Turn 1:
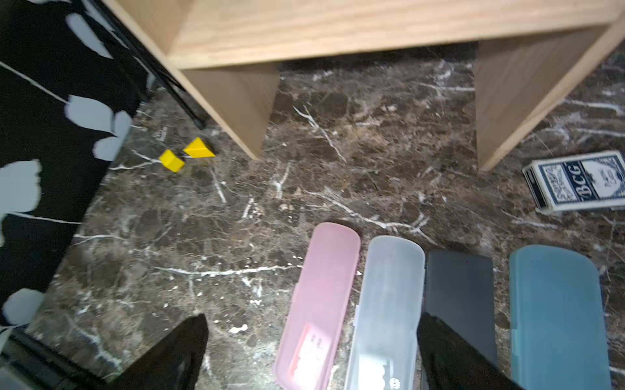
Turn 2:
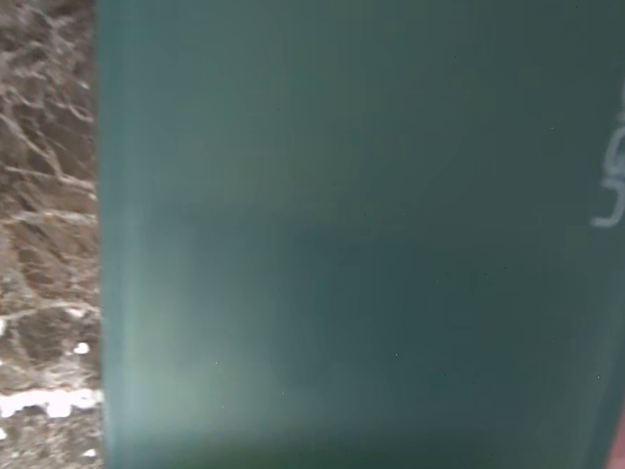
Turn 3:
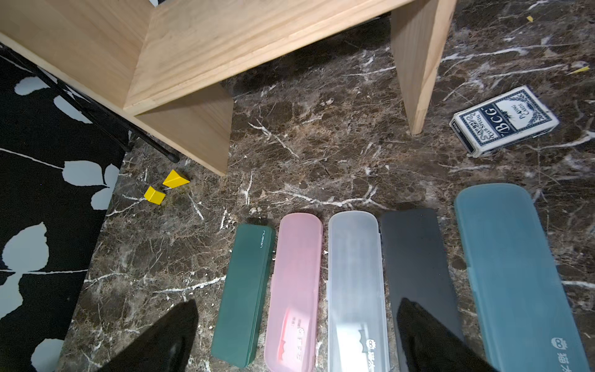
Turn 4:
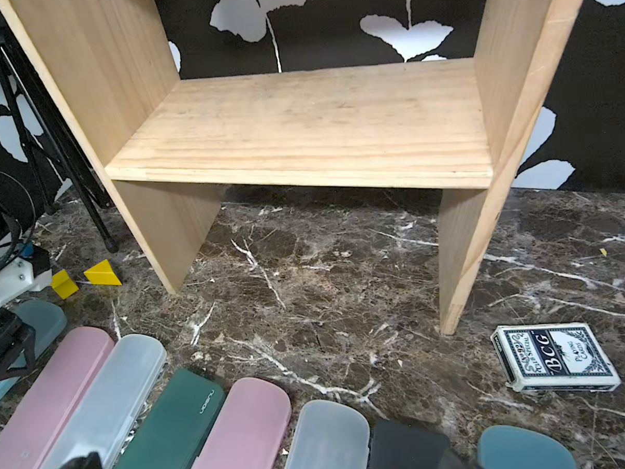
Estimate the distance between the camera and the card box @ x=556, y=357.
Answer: About 39.1 cm.
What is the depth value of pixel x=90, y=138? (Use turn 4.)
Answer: Approximately 34.2 cm.
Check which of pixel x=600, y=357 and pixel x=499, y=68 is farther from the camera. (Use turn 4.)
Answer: My answer is pixel x=600, y=357.
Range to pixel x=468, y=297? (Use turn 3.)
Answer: Its depth is about 25.5 cm.
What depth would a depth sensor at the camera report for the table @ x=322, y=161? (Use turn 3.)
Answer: Close to 38.8 cm.
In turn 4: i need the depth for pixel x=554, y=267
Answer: Roughly 49.7 cm from the viewpoint.
